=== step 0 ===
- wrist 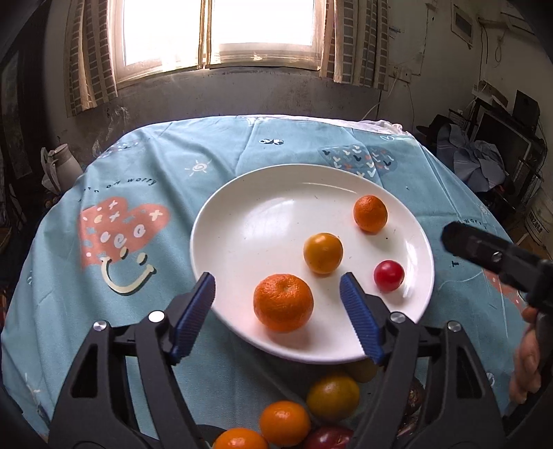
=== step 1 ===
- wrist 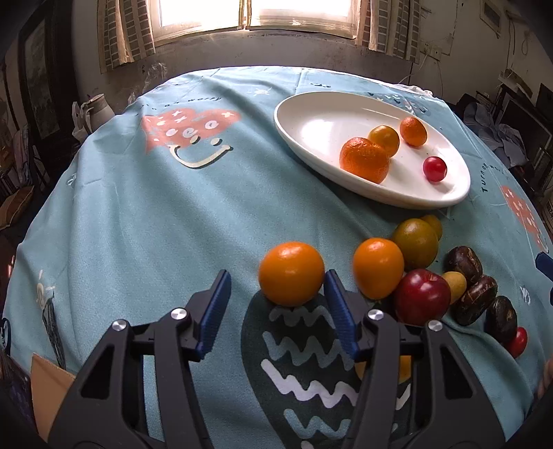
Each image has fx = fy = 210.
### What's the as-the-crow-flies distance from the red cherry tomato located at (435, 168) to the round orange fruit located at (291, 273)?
Roughly 0.203 meters.

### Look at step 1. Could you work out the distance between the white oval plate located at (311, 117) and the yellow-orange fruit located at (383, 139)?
Roughly 0.112 meters in a straight line.

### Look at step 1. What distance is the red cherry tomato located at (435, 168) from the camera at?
0.183 meters.

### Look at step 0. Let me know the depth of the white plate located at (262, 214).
Looks like 0.257 meters.

